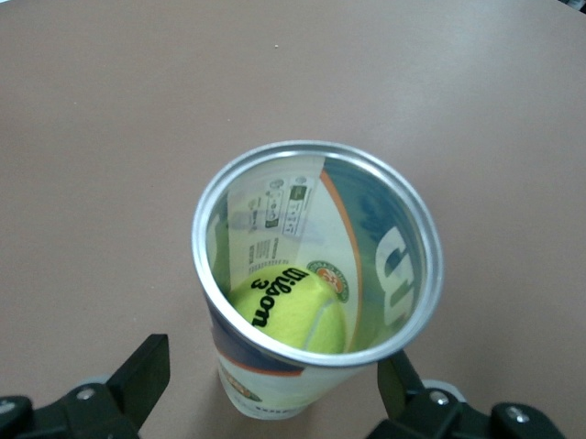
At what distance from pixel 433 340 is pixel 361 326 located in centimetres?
18.4

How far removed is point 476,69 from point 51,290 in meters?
0.63

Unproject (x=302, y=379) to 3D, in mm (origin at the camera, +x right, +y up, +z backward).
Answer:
(3, -52, -114)

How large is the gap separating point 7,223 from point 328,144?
12.09 inches

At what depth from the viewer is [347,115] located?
17.56 inches

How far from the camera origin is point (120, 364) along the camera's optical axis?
0.26 metres

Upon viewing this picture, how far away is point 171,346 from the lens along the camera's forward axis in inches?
10.63

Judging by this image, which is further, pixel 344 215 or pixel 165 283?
pixel 165 283

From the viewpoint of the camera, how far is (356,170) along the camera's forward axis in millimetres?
125

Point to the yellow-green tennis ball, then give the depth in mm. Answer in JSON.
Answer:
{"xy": [292, 312], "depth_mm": 166}

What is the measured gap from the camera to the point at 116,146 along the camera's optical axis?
358 mm

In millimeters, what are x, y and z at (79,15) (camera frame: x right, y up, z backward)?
(-271, 259, -452)

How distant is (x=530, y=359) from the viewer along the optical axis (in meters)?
0.32

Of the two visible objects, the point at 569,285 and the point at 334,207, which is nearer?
the point at 334,207

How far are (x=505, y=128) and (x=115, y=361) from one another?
21.37 inches

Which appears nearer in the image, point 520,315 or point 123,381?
point 123,381

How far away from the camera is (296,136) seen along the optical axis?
41.2 cm

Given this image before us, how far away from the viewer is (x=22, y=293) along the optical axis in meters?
0.27
